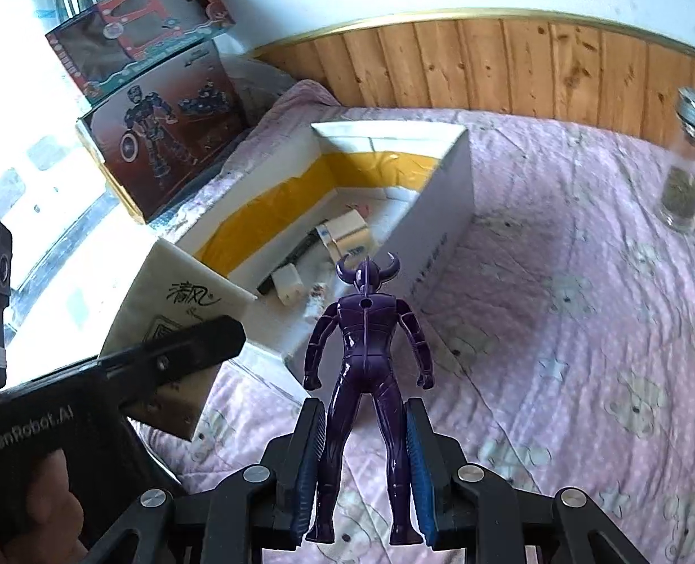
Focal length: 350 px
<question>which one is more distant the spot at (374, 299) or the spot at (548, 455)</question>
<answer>spot at (548, 455)</answer>
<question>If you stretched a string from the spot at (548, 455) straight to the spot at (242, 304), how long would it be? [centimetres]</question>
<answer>23.6</answer>
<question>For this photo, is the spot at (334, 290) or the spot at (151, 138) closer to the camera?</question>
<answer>spot at (334, 290)</answer>
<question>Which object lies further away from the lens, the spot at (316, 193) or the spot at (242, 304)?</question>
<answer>spot at (316, 193)</answer>
